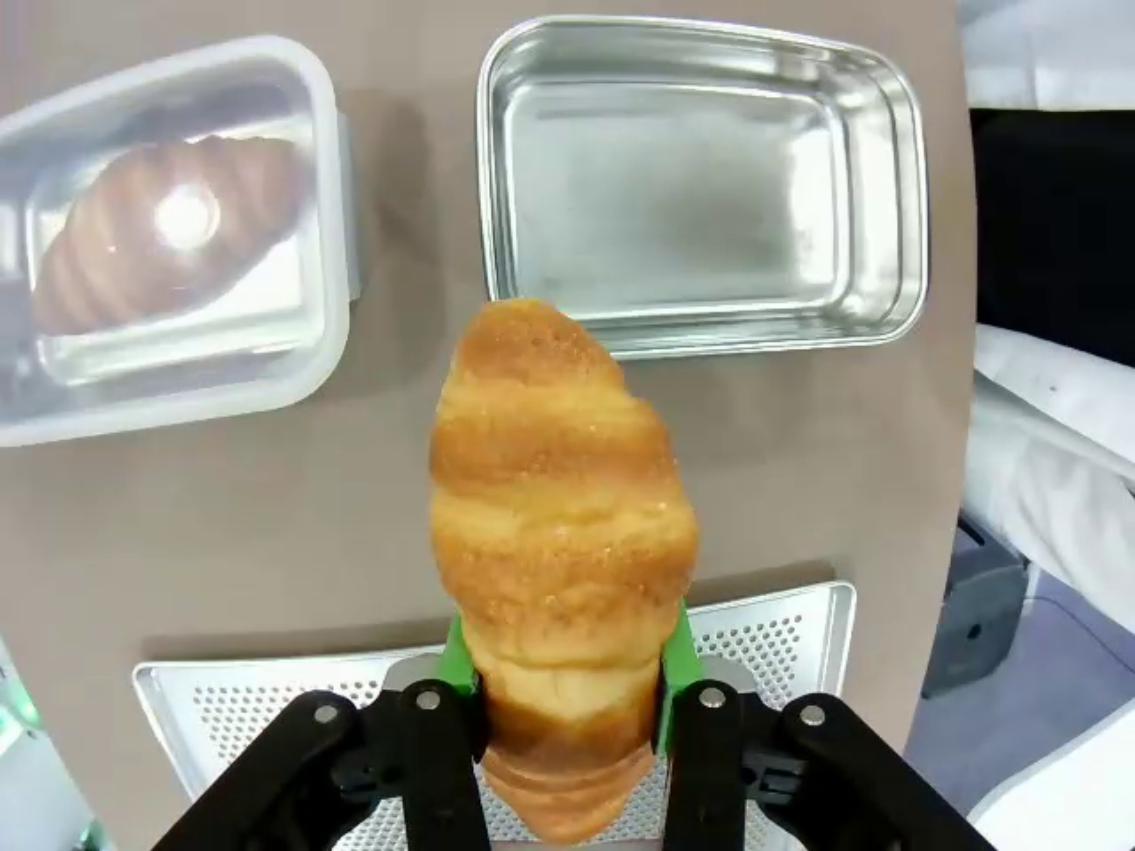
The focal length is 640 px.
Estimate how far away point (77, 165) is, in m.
0.207
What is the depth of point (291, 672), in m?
0.301
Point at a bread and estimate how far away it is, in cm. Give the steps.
Pixel: (559, 515)
Endpoints: (439, 569), (693, 575)
Size in the image = sqrt((693 - 439)**2 + (575 - 569)**2) = 254 px
True size ~ 4.6 cm
Distance from the camera = focal length * true size / size in the image = 640 * 4.6 / 254 = 11.6 cm
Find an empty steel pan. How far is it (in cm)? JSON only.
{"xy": [701, 176], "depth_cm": 26.9}
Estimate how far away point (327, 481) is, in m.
0.279
